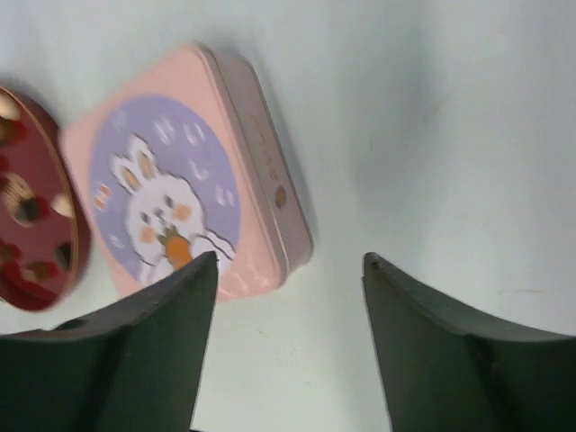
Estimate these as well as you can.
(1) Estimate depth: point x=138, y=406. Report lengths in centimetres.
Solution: Approximately 8.0 centimetres.
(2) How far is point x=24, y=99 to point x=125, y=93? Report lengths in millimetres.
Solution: Around 218 millimetres.
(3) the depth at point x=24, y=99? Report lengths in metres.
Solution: Looks like 0.397 metres.
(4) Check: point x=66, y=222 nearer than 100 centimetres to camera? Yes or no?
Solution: Yes
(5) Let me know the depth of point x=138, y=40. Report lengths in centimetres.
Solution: It's roughly 33.1 centimetres from the lens.
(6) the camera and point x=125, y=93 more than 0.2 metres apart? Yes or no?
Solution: Yes
